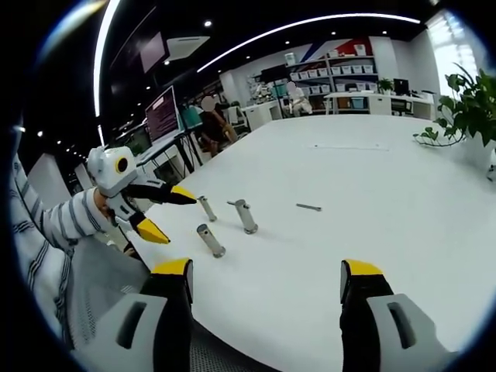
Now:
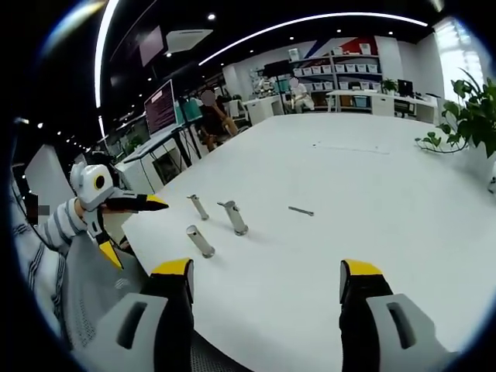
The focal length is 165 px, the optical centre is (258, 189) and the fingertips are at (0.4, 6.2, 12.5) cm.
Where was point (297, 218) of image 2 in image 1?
[304, 214]
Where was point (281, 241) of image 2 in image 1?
[291, 237]
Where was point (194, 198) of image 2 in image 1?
[203, 199]
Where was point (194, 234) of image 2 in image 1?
[206, 233]
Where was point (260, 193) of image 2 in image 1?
[267, 192]
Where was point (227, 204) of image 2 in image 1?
[237, 203]
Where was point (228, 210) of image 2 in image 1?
[238, 208]
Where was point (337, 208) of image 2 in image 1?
[342, 203]
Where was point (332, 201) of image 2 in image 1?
[336, 197]
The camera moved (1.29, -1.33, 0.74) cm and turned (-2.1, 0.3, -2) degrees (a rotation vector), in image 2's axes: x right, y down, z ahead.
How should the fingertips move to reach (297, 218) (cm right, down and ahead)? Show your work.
Match in image 1: (304, 214)
Lens distortion: small
Without the rotation = (304, 214) rotated by (2.1, -0.3, 2) degrees = (302, 209)
Parallax in y = 209 - 218 = -9 px, too small to triangulate
Depth by eye: about 28.7 cm
Right of the camera: about 7.0 cm
Down from the camera: about 5.1 cm
From the fingertips = (right, down, depth) - fingertips = (7.0, 5.1, 28.7) - (0.4, 6.2, 12.5) = (6.6, -1.1, 16.2) cm
Is that point where the fingertips would close? no
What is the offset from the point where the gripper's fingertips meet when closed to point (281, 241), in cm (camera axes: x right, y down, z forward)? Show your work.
Match in image 1: (291, 237)
Lens distortion: small
Without the rotation = (291, 237) rotated by (2.1, -0.3, 2) degrees = (288, 232)
Parallax in y = 232 - 241 = -9 px, too small to triangulate
Depth by eye: about 25.5 cm
Right of the camera: about 3.8 cm
Down from the camera: about 8.3 cm
From the fingertips = (right, down, depth) - fingertips = (3.8, 8.3, 25.5) - (0.4, 6.2, 12.5) = (3.4, 2.1, 13.0) cm
Is that point where the fingertips would close? no
